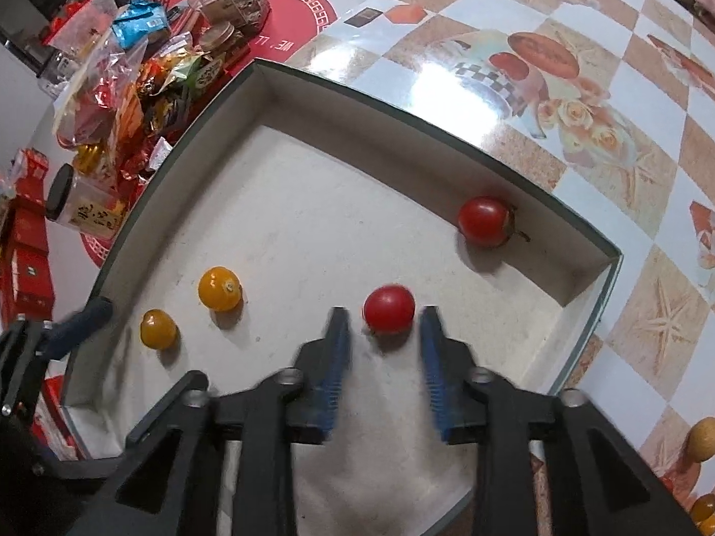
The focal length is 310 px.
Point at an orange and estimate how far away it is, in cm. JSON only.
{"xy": [219, 287], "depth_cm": 12.9}
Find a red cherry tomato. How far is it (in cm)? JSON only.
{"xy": [388, 310], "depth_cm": 11.6}
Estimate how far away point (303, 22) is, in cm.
49.5
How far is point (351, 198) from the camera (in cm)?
15.1
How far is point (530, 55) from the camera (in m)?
0.164
